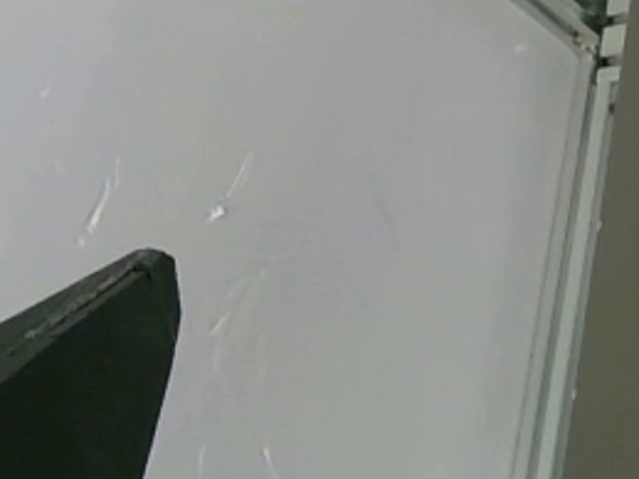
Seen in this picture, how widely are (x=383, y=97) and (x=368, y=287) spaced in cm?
10.3

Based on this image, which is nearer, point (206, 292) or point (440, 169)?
point (206, 292)

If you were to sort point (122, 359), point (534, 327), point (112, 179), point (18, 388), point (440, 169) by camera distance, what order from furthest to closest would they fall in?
point (534, 327), point (440, 169), point (112, 179), point (122, 359), point (18, 388)

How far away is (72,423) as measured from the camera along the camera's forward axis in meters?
0.117

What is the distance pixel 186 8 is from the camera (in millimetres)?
449

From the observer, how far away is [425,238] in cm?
54.1

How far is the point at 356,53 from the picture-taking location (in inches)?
20.14

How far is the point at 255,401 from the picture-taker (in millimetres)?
473

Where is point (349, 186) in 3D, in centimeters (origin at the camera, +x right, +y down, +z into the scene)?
(1.6, -2.8, 50.9)

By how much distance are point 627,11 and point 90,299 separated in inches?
20.75

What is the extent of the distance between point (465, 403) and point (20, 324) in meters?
0.465

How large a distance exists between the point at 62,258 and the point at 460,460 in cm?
25.9

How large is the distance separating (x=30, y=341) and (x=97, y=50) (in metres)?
0.334

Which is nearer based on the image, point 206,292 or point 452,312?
point 206,292

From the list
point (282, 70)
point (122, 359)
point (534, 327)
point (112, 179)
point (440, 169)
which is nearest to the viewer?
point (122, 359)

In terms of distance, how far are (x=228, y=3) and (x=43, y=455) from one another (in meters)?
0.379

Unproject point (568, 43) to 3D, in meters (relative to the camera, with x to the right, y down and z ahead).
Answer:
(0.164, -0.129, 0.615)

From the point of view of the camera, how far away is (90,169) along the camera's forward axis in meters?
0.423

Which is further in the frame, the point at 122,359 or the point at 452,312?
the point at 452,312

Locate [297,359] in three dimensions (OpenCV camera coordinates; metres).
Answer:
(-0.010, 0.058, 0.488)

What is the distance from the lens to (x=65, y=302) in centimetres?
12.3

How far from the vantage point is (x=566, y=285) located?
55.7cm

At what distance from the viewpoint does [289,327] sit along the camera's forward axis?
48.5 centimetres
